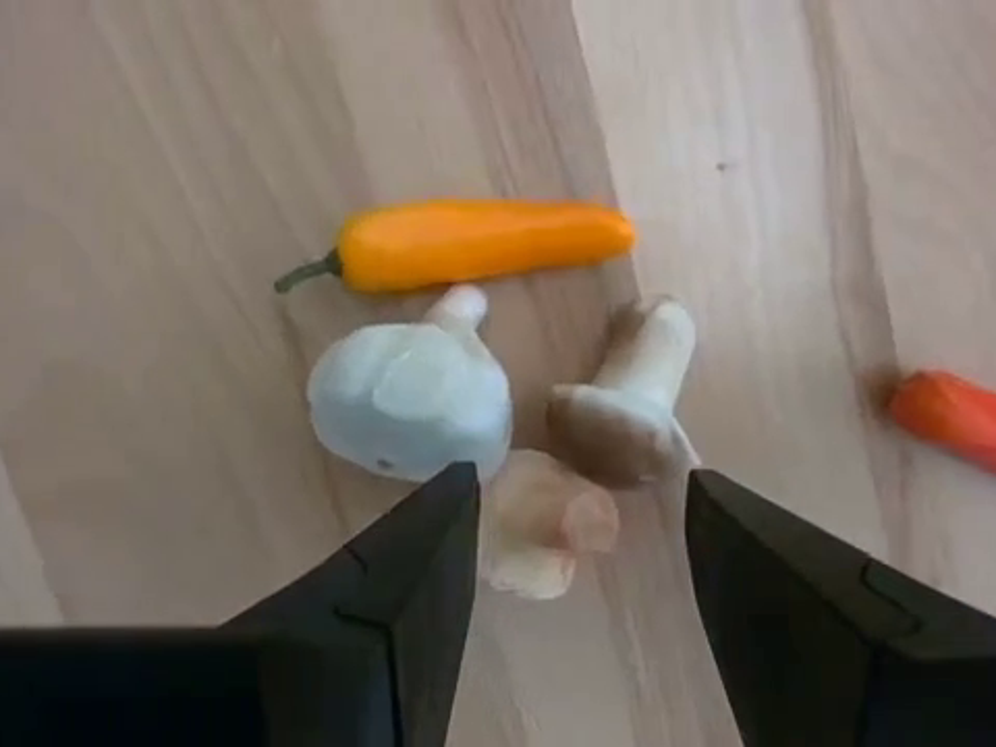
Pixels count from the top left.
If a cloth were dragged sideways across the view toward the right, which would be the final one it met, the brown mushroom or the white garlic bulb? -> the brown mushroom
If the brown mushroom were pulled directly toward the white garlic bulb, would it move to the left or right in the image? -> left
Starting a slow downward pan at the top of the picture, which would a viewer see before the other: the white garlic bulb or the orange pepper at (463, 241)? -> the orange pepper
